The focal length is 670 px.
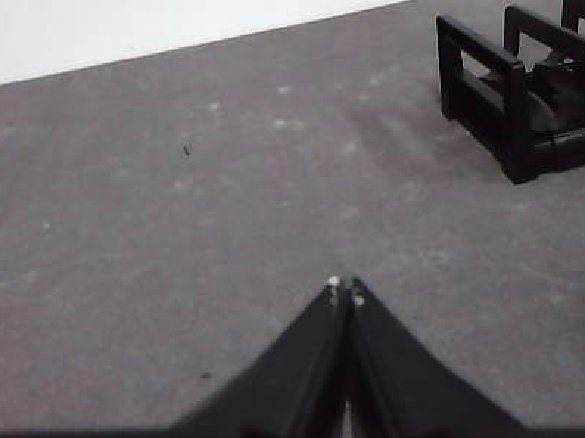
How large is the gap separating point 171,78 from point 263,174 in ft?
0.831

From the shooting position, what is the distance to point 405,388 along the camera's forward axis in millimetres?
88

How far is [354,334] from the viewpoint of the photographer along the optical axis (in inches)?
4.23

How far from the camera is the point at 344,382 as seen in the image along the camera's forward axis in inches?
4.69

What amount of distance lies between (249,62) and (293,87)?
0.315 feet

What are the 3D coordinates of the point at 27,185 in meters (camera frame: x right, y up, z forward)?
(-0.199, 0.027, 0.525)

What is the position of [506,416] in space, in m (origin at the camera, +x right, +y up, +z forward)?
(0.026, -0.024, 0.082)

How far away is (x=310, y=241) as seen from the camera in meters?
0.398

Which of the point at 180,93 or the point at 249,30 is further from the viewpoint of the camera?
the point at 249,30

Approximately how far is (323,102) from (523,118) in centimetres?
21.3

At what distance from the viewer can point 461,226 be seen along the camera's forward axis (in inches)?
15.11

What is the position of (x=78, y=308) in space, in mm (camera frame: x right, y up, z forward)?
(-116, -48, 382)

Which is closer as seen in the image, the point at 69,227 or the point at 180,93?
the point at 69,227

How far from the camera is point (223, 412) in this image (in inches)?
3.36

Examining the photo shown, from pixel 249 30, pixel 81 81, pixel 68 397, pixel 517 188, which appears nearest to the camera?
pixel 68 397

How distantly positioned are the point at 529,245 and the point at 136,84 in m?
0.456

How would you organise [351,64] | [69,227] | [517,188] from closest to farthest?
[517,188] < [69,227] < [351,64]

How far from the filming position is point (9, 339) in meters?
0.371

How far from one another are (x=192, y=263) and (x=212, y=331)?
0.063m

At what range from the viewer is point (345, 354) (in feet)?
0.377

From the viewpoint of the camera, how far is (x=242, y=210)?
1.444 feet

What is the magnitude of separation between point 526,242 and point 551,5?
434 millimetres

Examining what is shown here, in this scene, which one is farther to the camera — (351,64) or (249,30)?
(249,30)
